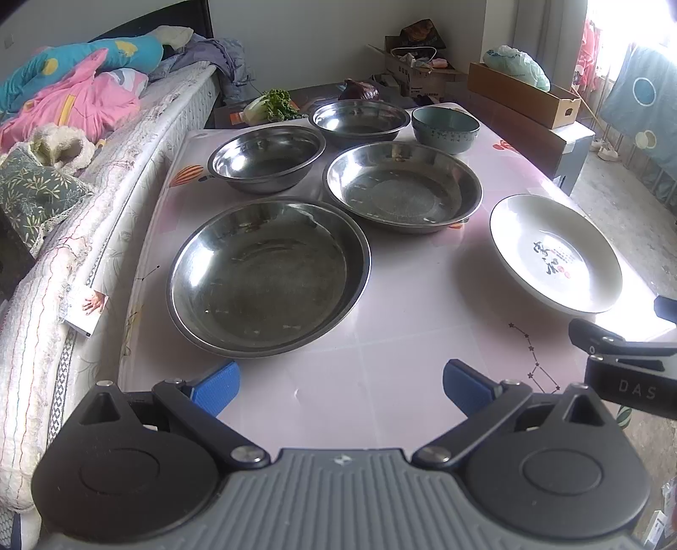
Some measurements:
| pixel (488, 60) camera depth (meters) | 0.88 |
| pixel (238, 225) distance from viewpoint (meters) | 0.34 |
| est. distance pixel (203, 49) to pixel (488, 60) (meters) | 1.28 |
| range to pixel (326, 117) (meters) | 0.50 |
